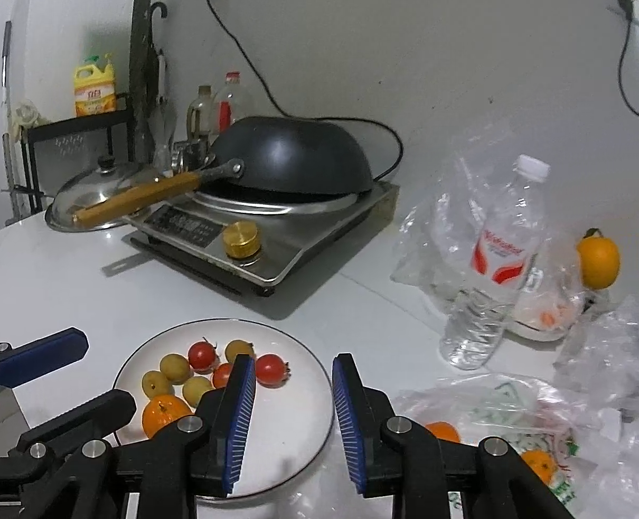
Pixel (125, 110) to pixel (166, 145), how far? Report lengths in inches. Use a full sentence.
Going straight from pixel (125, 110) to pixel (166, 145) covers 7.6 in.

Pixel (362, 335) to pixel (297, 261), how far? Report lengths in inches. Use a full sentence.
Going straight from pixel (362, 335) to pixel (297, 261) covers 4.3 in.

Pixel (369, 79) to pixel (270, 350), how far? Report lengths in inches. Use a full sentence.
Going straight from pixel (369, 79) to pixel (270, 350) covers 22.8 in.

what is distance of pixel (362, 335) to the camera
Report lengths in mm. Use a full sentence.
Pixel (362, 335) appears at a camera distance of 355 mm.

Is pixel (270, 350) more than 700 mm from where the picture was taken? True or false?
false

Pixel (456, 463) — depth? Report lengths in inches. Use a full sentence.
Measured from the camera, pixel (456, 463) is 2.6 in away.

